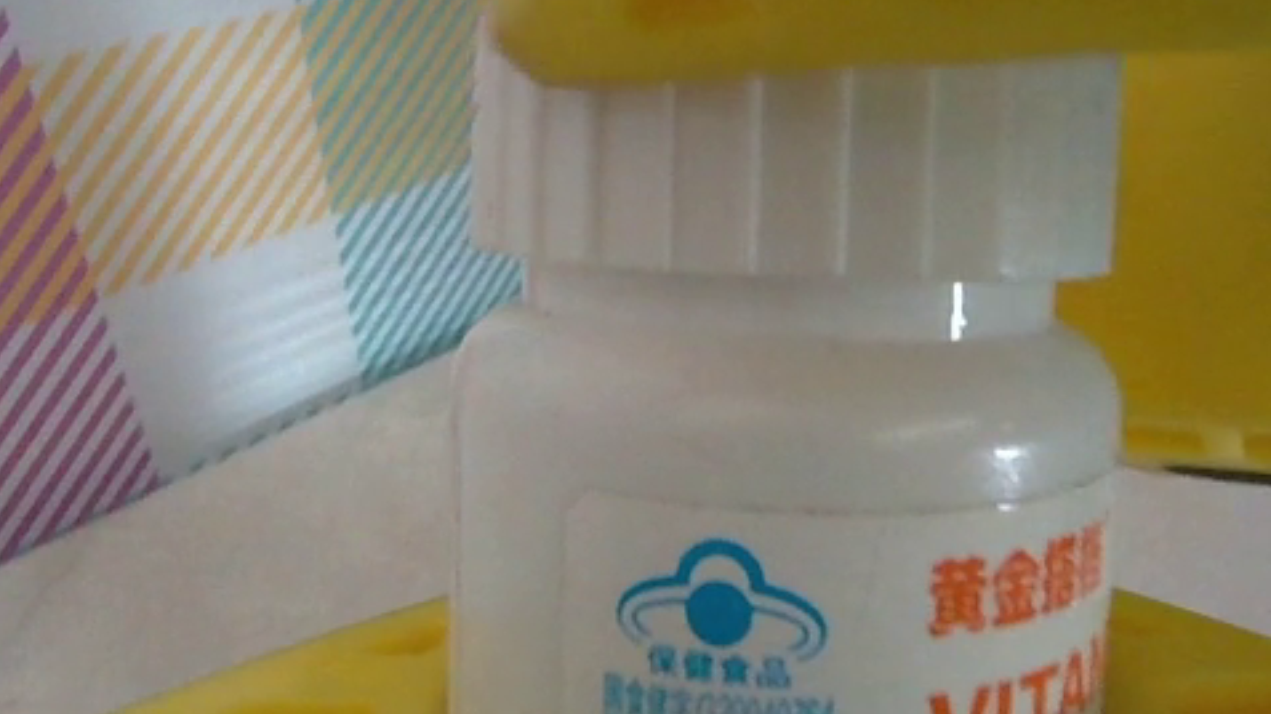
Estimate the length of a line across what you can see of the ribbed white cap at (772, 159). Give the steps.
True size ≈ 3.8 cm
Opposite edges: (475, 147), (1114, 174)
Size in the image = sqrt((1114 - 475)^2 + (174 - 147)^2) = 640 px
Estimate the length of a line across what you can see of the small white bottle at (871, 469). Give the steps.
True size ≈ 3.8 cm
Opposite edges: (458, 461), (1108, 474)
Size in the image = sqrt((1108 - 458)^2 + (474 - 461)^2) = 650 px
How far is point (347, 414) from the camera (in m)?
0.436
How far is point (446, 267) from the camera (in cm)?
47.2
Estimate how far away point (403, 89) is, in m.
0.420
